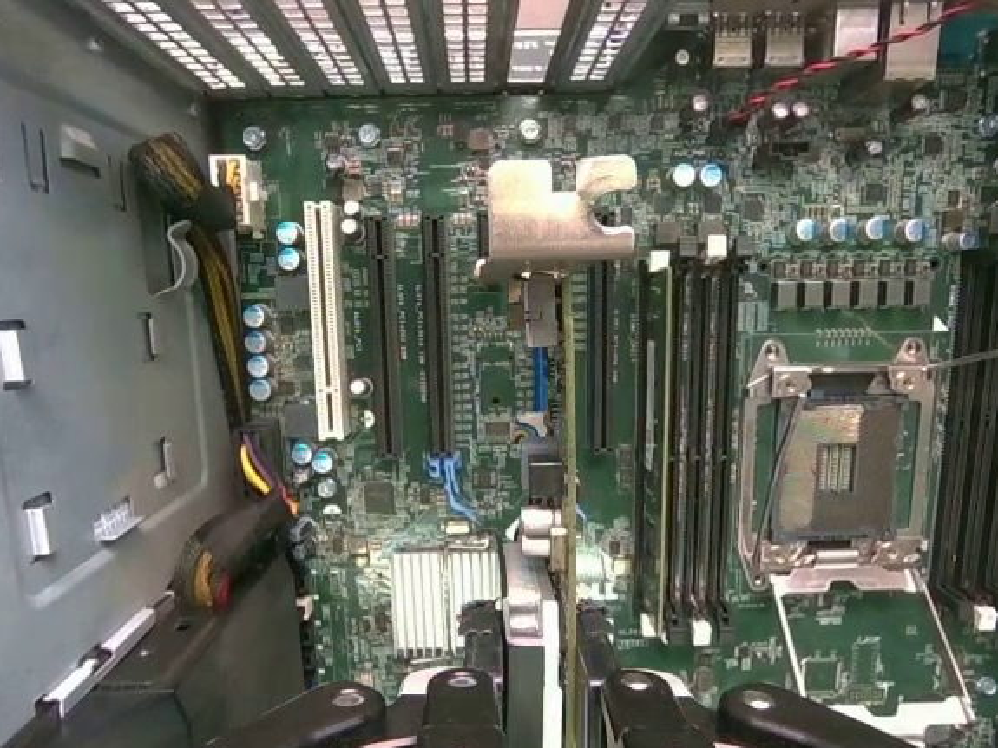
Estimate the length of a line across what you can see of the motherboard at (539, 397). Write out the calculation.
Real size ≈ 27.5 cm
Edge pixels: (249, 389), (957, 410)
Size in the image = √((957 − 249)² + (410 − 389)²) = 708 px
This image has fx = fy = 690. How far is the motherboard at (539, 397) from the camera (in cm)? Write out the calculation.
Distance = focal length × real size / size in the image = 690 × 27.5 / 708 = 26.8 cm
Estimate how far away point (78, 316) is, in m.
0.168
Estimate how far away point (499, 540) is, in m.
0.275
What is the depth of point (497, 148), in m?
0.249
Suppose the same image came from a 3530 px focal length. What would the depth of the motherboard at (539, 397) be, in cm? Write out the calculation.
Distance = focal length × real size / size in the image = 3530 × 27.5 / 708 = 137.1 cm
